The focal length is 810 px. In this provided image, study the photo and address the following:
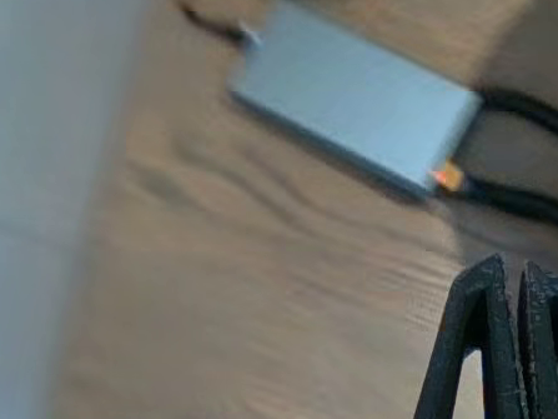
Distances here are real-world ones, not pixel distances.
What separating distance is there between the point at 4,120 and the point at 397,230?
363 mm

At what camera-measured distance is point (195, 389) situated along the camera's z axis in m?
0.818

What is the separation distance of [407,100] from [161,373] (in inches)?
14.12

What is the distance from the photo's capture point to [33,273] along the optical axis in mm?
755

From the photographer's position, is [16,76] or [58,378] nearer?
[16,76]

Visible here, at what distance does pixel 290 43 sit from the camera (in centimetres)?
81.3

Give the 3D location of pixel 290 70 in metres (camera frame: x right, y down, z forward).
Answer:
(0.015, -0.130, 0.808)

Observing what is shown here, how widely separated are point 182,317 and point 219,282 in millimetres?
50

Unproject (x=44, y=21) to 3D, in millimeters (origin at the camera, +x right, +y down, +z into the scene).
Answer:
(-175, -142, 703)

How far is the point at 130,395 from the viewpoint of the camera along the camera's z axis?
32.68 inches

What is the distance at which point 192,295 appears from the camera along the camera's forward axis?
0.842 meters

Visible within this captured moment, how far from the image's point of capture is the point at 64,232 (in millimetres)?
807

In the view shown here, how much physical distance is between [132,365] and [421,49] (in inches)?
17.19

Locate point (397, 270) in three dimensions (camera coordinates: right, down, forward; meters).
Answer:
(0.120, 0.061, 0.810)

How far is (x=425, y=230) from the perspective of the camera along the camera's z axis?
0.816m

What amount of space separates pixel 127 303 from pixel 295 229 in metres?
0.182

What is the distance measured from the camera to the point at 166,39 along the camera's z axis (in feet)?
2.971

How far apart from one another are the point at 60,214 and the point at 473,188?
1.268 ft

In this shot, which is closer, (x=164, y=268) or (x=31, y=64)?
(x=31, y=64)

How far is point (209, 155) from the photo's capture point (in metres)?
0.873
